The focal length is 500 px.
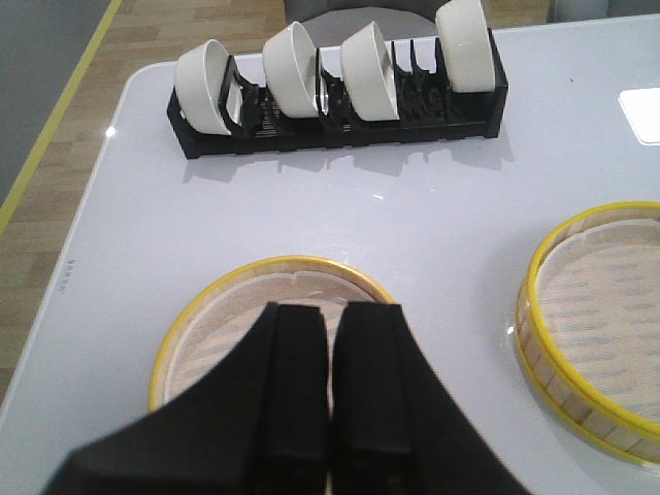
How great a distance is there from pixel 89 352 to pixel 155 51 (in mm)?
2193

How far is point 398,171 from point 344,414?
0.554m

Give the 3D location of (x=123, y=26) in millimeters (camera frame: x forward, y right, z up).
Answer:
(2572, -1047, 1001)

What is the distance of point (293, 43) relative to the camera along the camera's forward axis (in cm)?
59.6

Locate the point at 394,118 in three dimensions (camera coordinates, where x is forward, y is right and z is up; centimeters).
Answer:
(62.2, 7.8, 13.1)

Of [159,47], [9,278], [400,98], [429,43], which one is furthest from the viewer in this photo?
[159,47]

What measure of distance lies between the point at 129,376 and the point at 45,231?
5.003 feet

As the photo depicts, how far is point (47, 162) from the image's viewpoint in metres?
1.996

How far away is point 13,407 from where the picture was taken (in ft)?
1.577

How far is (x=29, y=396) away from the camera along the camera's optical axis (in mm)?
486

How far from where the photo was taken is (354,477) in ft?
0.242

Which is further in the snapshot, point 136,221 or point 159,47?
point 159,47

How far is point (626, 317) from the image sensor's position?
1.450ft

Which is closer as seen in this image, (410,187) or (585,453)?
(585,453)

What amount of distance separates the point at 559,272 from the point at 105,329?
45.2 cm

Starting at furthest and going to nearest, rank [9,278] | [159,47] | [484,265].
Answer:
[159,47] > [9,278] > [484,265]

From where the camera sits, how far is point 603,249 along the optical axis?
0.485 m

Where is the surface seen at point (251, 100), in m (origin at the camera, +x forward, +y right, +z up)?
(0.689, -0.109, 0.169)

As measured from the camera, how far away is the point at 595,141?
616mm

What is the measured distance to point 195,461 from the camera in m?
0.064

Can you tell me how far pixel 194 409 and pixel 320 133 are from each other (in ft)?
1.917

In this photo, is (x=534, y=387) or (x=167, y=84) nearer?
(x=534, y=387)

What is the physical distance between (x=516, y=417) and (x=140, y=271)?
406mm
